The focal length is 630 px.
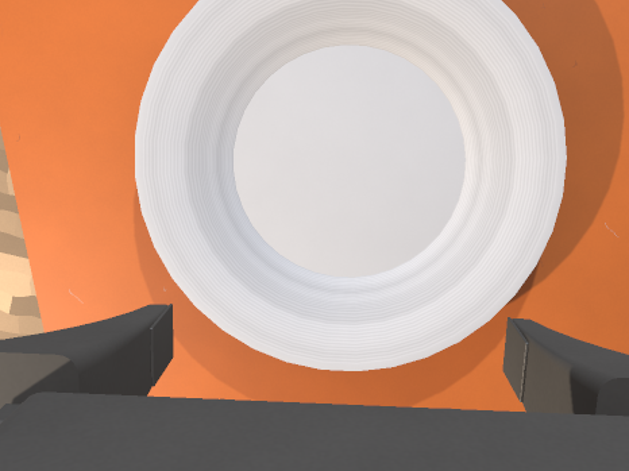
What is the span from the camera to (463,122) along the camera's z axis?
246mm

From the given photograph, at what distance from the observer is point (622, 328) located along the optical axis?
0.866ft

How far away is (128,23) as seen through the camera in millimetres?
250

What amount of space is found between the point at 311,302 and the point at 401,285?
3.8 centimetres

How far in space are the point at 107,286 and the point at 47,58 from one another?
96 mm

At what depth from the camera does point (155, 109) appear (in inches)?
9.50

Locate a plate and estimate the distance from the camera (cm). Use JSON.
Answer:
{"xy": [350, 154], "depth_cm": 25.2}

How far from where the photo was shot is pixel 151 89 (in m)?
0.239

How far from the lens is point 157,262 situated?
0.268 meters

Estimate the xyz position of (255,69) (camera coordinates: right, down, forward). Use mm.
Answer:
(-23, -64, 245)

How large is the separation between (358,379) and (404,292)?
4.6 centimetres

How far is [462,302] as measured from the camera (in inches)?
9.90

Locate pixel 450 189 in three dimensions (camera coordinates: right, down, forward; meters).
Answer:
(0.055, -0.018, 0.252)

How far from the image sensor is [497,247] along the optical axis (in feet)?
0.812

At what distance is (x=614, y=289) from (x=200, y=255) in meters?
0.172
